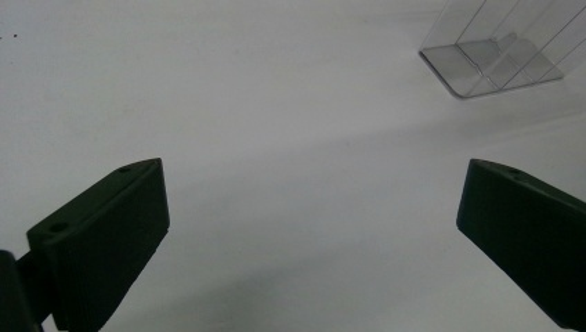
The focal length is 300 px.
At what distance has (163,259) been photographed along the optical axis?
137mm

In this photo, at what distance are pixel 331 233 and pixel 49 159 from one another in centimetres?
15.0

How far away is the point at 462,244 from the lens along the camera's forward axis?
0.162m

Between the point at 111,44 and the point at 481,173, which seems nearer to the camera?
the point at 481,173

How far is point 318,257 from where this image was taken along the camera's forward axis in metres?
0.148

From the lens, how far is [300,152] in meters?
0.179

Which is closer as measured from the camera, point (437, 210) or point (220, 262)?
point (220, 262)

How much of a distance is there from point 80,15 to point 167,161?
0.472ft

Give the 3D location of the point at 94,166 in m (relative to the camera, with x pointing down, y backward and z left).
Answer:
(0.000, -0.155, 0.103)

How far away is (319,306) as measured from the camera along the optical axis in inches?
5.35

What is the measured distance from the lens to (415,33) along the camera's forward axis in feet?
0.874

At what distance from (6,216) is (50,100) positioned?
0.072 metres

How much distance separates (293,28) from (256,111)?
0.316ft

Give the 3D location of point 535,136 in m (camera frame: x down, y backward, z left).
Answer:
(-0.022, -0.218, -0.177)

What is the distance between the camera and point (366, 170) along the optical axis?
0.179 m

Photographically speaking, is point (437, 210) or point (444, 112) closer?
point (437, 210)

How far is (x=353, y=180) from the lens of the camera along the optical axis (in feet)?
0.572

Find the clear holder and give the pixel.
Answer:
(491,60)
